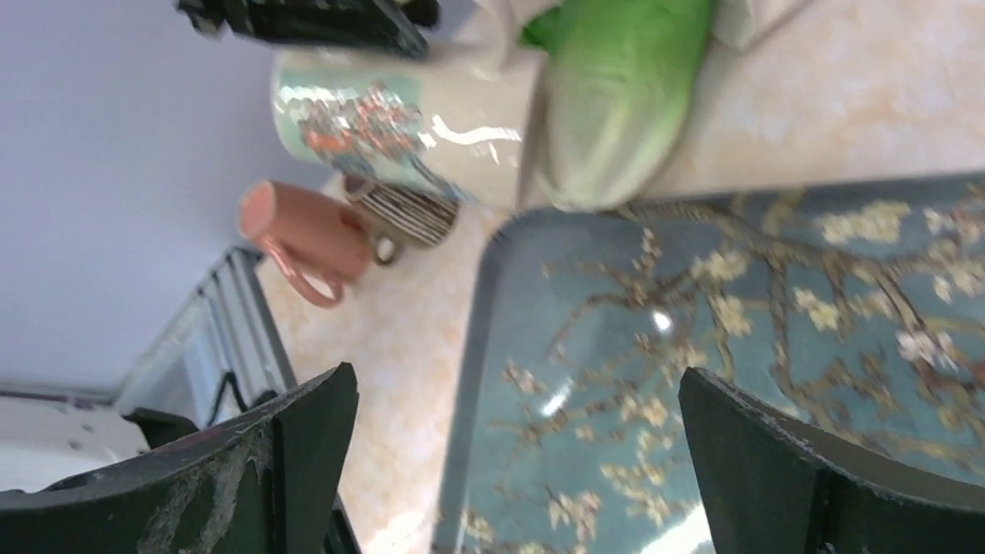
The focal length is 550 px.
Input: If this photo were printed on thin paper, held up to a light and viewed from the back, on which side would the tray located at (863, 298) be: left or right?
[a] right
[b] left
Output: b
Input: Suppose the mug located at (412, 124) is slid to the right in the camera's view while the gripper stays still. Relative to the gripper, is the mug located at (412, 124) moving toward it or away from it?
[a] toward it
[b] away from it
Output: a
